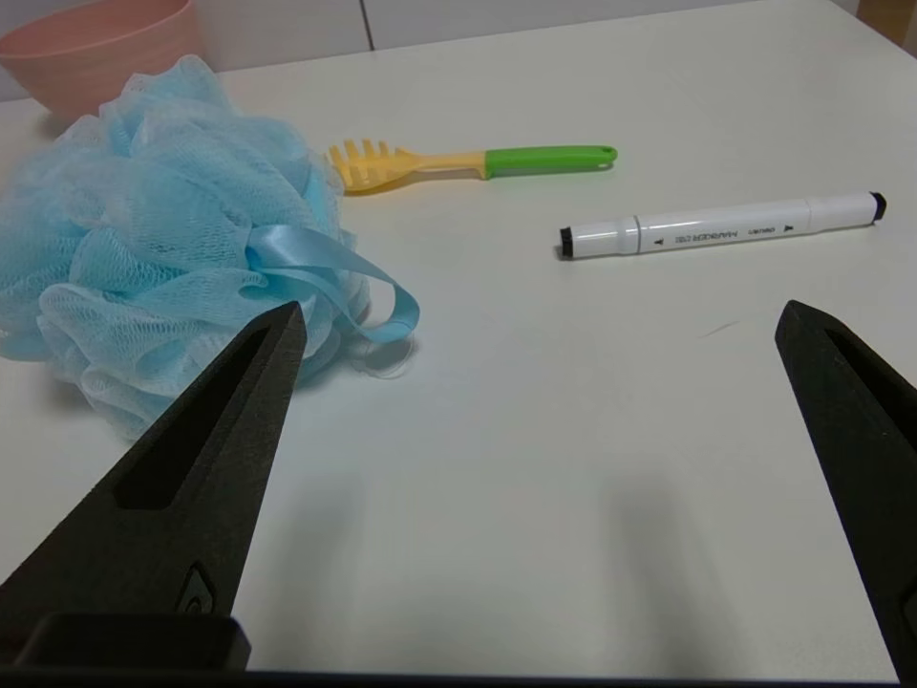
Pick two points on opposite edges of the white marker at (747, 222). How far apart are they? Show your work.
Actual size ≈ 15.3 cm
Endpoints: (562, 242), (884, 209)
Size in pixels = √((884 − 562)² + (242 − 209)²) = 324 px
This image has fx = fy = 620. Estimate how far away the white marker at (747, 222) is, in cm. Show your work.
Distance from the camera = focal length × actual size / size in pixels = 620 × 15.3 / 324 = 29.3 cm
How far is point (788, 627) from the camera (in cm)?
17.3
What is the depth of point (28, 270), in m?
0.209
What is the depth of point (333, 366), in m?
0.272
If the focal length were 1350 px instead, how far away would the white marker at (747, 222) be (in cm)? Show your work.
Distance from the camera = focal length × actual size / size in pixels = 1350 × 15.3 / 324 = 63.8 cm
